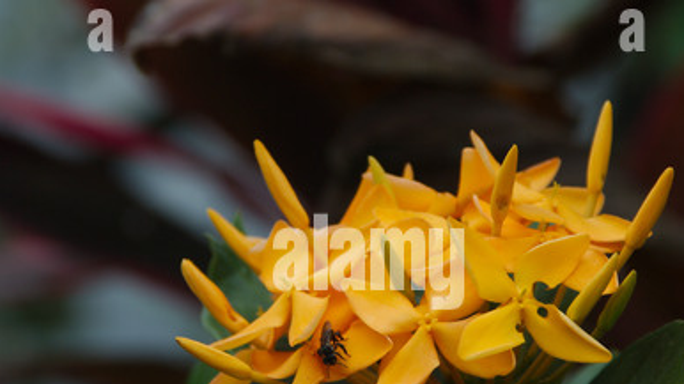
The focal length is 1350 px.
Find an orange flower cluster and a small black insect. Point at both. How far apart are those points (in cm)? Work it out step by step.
Orange flower cluster: at (411, 308), depth ~ 24.3 cm
Small black insect: at (332, 345), depth ~ 24.7 cm
Offset across the image ~ 1.6 cm
Depth offset = 24.7 - 24.3 = 0.4 cm
Total distance = sqrt(offset across the image**2 + depth offset**2) = sqrt(1.6**2 + 0.4**2) = 1.6 cm
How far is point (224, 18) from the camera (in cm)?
40.8
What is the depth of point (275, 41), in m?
0.408
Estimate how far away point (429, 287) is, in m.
0.246
